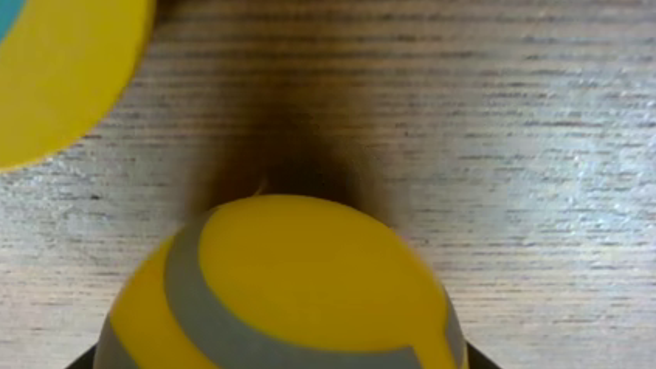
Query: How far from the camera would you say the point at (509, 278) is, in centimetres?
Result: 11.0 cm
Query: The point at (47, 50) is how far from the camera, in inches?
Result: 2.3 in
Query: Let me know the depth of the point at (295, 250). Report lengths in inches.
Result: 3.0 in
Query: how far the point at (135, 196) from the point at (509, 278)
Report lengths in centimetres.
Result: 7.8 cm
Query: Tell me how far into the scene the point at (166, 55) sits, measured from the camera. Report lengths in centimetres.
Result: 7.7 cm
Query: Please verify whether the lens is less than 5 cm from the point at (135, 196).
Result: no
